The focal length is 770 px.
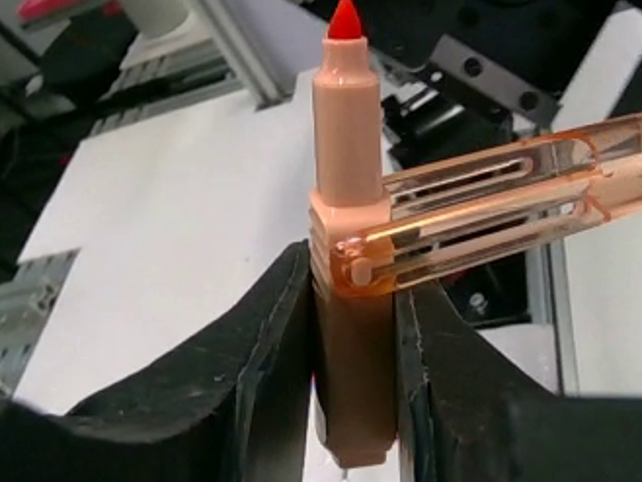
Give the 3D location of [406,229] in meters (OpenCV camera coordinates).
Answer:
(0.014, -0.002, 0.121)

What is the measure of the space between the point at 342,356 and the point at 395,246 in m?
0.031

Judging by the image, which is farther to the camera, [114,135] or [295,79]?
[114,135]

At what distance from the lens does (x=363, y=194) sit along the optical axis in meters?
0.120

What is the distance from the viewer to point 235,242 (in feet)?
2.457

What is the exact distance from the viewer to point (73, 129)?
289.4cm

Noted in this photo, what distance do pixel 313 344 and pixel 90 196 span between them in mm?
878

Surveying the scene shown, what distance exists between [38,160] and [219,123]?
2.172 metres

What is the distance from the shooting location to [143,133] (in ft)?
3.197

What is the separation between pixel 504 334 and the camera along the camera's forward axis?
0.537 meters

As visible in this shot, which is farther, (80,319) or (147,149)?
(147,149)

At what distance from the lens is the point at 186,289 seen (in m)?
0.735

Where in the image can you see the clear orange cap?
[584,178]

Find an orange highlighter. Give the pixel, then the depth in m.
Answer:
(348, 162), 0.118 m

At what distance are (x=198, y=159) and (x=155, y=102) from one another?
0.628 ft

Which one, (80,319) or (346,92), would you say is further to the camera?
(80,319)

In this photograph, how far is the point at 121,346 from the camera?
72.6 centimetres

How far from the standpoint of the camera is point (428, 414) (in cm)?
3.5

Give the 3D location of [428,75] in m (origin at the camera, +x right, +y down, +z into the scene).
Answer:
(0.032, -0.050, 0.224)
